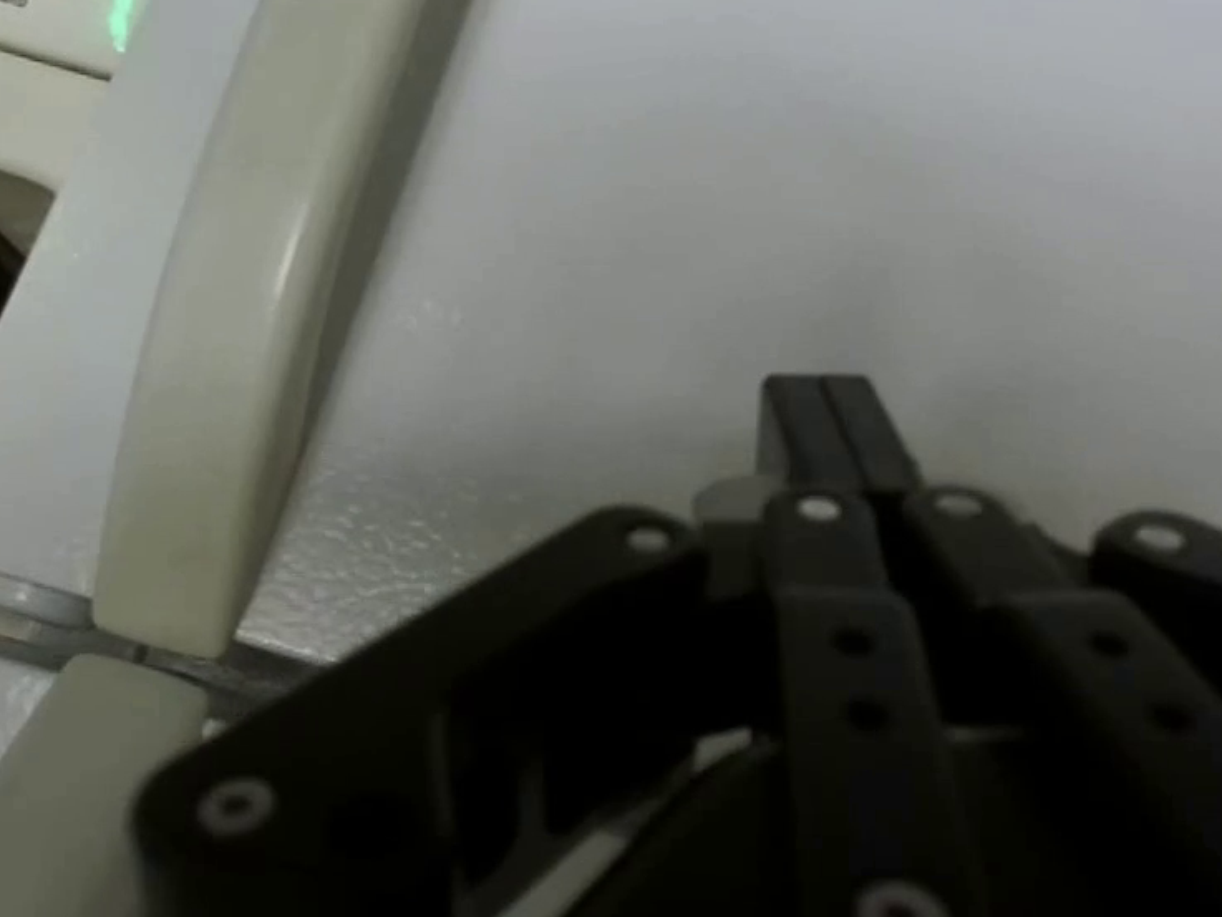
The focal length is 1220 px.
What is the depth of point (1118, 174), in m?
0.230
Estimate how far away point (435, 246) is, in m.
0.238
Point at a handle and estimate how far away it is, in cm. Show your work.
Pixel: (211, 441)
Edge pixels: (204, 150), (358, 197)
Apparent span = √((358 − 204)² + (197 − 150)²) = 161 px
True span ≈ 2.7 cm
Distance = focal length × true span ÷ apparent span = 1220 × 2.7 ÷ 161 = 20.5 cm
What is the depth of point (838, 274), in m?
0.231
